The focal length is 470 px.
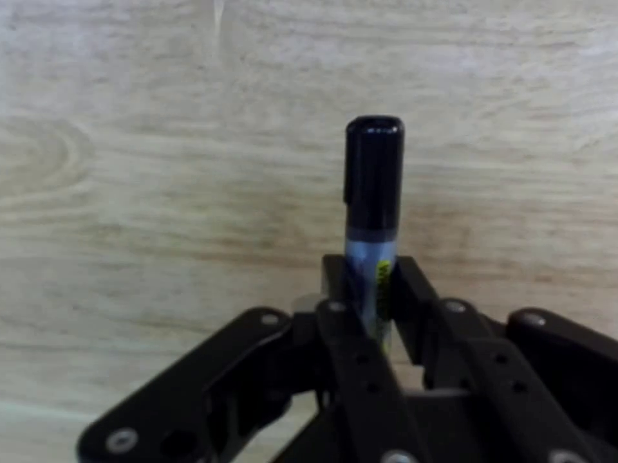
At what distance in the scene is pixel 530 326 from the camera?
120 mm

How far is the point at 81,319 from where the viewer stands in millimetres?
217

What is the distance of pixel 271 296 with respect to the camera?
0.700 feet

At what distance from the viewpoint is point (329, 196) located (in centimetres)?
20.2

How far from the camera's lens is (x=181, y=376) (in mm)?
97

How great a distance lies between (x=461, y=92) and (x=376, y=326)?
0.331 feet

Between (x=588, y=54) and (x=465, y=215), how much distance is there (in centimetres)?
7.6

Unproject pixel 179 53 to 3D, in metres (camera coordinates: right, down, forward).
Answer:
(-0.053, -0.072, 0.190)

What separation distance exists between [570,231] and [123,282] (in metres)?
0.196

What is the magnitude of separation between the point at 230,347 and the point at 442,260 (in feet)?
0.415

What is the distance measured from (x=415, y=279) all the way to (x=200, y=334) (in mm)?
113

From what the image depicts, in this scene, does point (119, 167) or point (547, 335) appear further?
point (119, 167)

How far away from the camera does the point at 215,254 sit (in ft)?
0.686

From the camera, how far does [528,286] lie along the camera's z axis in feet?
0.688

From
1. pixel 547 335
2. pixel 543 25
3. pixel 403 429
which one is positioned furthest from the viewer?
pixel 543 25

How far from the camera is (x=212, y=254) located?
0.209 metres

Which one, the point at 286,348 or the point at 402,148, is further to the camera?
the point at 402,148

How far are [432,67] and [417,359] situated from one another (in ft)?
0.376

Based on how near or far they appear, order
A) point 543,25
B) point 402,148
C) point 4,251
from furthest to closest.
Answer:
point 4,251
point 543,25
point 402,148

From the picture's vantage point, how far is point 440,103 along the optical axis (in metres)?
0.193

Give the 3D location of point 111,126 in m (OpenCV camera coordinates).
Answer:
(-0.084, -0.045, 0.197)

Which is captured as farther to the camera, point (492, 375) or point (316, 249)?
point (316, 249)

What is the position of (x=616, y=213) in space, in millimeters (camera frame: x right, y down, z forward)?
(127, -8, 202)
